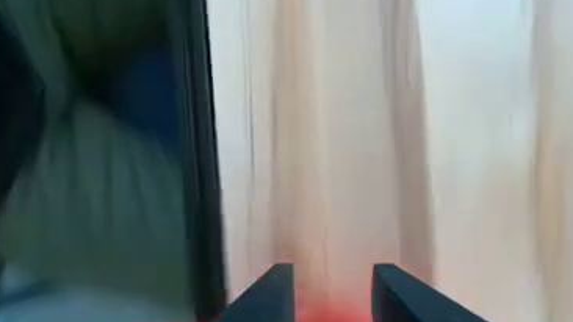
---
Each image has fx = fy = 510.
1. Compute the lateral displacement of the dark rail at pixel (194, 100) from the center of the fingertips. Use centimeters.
left 5.5cm
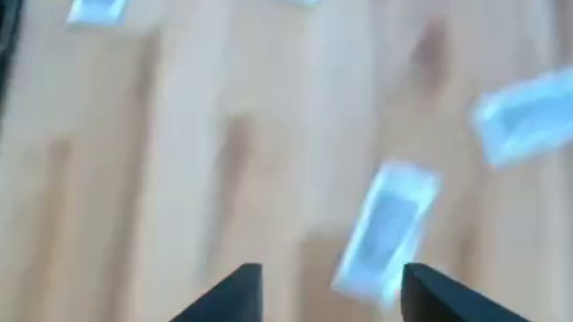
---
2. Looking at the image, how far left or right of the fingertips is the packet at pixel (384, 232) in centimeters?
right 3.4cm
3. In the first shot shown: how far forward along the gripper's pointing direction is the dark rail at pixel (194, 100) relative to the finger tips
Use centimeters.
13.3cm
